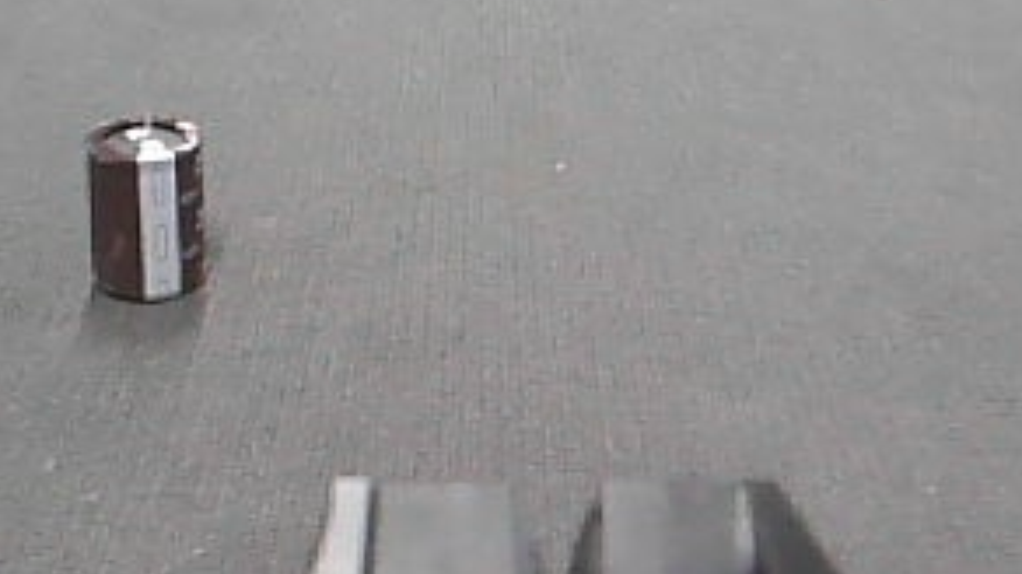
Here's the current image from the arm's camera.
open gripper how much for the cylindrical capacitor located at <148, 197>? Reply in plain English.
Approximately 28 millimetres.

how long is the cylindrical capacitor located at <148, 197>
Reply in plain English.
Roughly 49 millimetres.

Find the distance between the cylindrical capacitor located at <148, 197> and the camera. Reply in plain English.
I'd say 464 millimetres.

